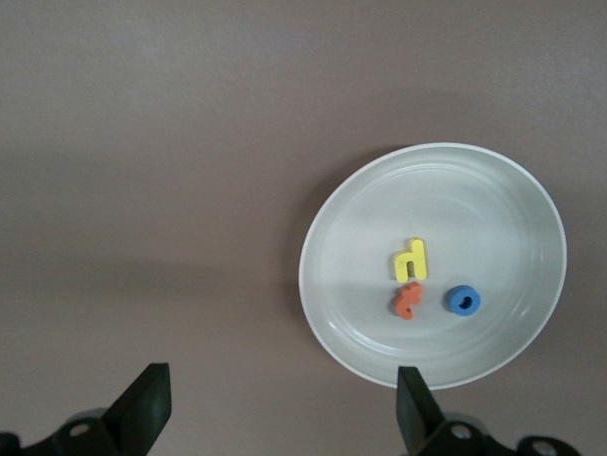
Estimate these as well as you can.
| viewer distance to the spot at (90, 371) (meters) | 0.351 |
| far object the spot at (80, 25) vs the spot at (277, 409) | spot at (277, 409) |
| the spot at (577, 171) camera distance (meters) | 0.284 |
